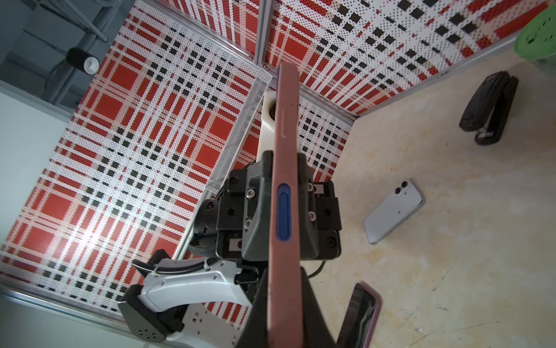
The black phone at [361, 313] is where the black stapler at [488, 106] has to end up. Which way does it move, left or right?

Left

Will the fingertips go beyond the black stapler at [488, 106] if the gripper is pushed forward 500 millimeters? Reply YES or NO.

YES

Which way does the black phone at [361, 313] have to go in the picture to reach the black stapler at [488, 106]? Up or down?

Up

Moving forward 76 millimeters, would the gripper's fingertips go farther than the black phone at [361, 313]? Reply YES or NO.

NO

